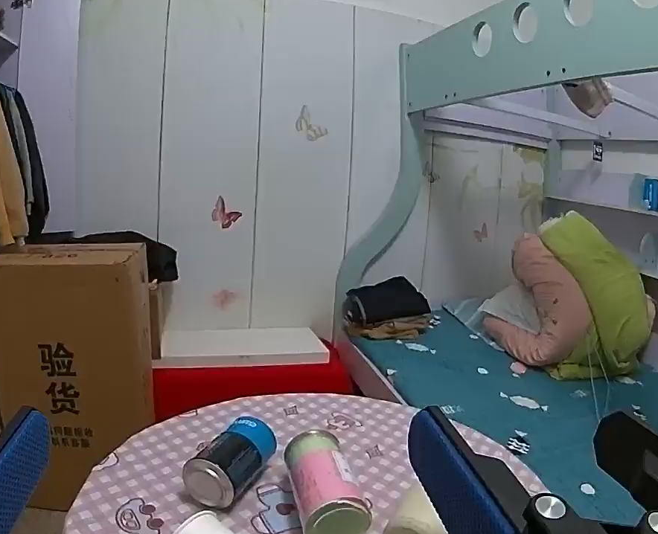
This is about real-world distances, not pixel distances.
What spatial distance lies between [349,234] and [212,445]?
156.8 cm

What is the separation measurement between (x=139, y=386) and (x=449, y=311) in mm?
1475

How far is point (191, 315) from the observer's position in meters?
1.83

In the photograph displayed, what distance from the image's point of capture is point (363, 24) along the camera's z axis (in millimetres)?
1812

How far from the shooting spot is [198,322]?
6.037 feet

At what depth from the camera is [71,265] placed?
3.245ft

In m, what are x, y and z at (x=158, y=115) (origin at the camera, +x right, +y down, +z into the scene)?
(-0.644, -0.604, 1.636)

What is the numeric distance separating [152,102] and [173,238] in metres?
0.56

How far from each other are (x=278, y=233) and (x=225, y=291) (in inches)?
12.69

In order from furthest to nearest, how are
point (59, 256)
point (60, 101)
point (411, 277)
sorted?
point (411, 277)
point (60, 101)
point (59, 256)

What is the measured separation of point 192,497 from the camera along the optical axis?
0.44 metres

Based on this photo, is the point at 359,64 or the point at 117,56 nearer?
the point at 117,56

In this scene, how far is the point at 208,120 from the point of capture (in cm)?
170.0

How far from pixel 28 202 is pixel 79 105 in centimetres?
47.7

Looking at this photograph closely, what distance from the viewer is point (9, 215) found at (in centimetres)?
111.1

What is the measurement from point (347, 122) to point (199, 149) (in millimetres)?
631

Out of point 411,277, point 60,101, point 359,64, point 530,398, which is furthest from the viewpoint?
point 411,277

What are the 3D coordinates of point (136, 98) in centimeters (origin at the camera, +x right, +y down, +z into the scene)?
(-72.6, -67.5, 159.4)

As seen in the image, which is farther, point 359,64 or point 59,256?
point 359,64

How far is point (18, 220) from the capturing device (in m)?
1.16

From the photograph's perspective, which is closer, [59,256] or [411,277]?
[59,256]

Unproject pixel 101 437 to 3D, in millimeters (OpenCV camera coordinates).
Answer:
(-624, 488, 1109)

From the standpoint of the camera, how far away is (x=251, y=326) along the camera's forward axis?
191.5 cm
